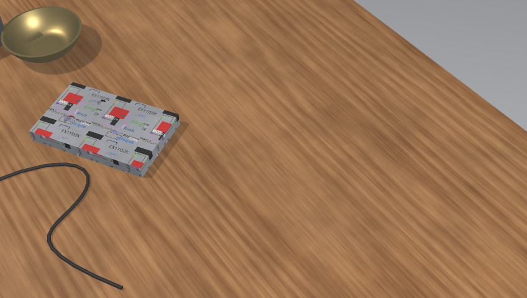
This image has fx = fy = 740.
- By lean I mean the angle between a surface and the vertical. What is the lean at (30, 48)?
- 90 degrees
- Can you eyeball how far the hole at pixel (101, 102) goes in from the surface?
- 0.3 centimeters
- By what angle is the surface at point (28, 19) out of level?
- 61 degrees
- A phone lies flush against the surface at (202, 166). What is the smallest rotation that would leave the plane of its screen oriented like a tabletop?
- 0 degrees
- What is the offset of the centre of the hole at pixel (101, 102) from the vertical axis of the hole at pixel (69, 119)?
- 4.2 centimeters
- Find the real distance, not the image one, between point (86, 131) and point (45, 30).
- 20.8 centimeters
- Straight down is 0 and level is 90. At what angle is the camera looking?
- 42 degrees
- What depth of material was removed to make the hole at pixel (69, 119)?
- 0.4 centimeters
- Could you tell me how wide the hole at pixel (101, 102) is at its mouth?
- 0.9 centimeters
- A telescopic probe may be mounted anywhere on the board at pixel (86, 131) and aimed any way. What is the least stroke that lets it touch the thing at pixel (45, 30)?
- 4.5 centimeters
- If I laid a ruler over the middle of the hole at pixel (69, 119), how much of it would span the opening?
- 1.2 centimeters
